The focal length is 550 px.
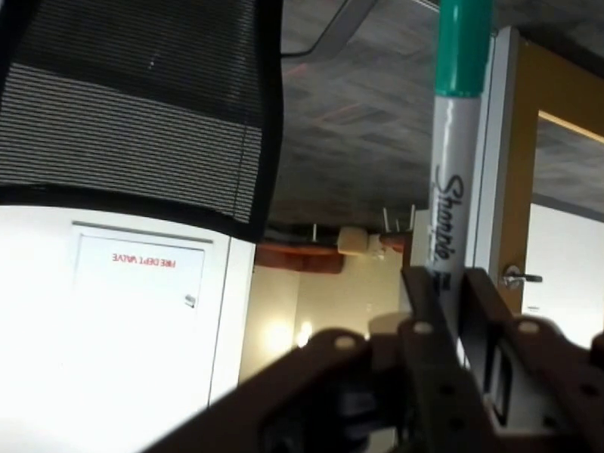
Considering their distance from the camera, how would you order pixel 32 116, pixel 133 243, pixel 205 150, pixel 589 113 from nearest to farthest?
1. pixel 32 116
2. pixel 205 150
3. pixel 589 113
4. pixel 133 243

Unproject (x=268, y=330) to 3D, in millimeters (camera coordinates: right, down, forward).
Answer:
(-368, 1178, 6250)

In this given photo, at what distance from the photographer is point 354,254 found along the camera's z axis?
20.578 feet

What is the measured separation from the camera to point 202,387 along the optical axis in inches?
125.14

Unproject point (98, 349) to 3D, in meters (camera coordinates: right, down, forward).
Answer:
(-1.040, 0.632, 2.915)

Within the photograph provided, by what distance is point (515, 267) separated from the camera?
202.3cm

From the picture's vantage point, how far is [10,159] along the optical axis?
2.897ft

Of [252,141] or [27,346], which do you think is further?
[27,346]

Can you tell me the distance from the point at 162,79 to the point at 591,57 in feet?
6.128

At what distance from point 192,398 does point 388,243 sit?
130.19 inches

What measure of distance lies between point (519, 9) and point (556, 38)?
0.248 meters

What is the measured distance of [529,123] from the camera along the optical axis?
6.811 ft

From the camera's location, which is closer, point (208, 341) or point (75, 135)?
point (75, 135)

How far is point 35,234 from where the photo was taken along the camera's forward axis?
9.139ft

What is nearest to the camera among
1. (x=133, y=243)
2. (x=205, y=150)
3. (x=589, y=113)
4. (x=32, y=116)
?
(x=32, y=116)

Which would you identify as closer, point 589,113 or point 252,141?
point 252,141

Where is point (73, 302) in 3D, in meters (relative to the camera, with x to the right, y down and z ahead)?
(-1.141, 0.383, 2.865)

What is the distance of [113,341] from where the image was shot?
2.953m

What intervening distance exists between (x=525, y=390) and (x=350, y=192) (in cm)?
487.0

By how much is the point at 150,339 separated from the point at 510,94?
218.6cm

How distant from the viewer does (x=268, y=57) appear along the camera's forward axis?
3.284 ft

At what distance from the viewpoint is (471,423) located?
0.086m

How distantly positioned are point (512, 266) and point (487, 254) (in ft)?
0.406
